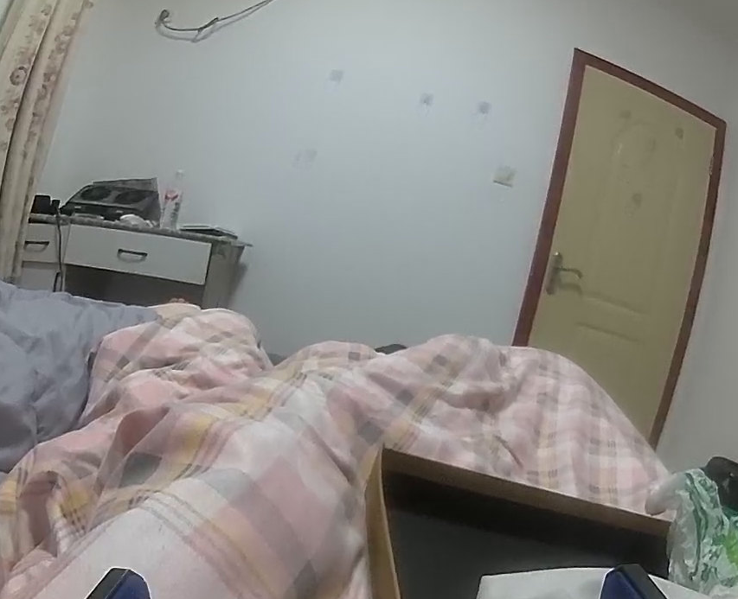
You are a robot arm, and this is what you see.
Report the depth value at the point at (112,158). 220.6 cm
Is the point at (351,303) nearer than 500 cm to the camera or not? yes
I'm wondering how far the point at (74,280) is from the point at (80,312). 141.4 cm
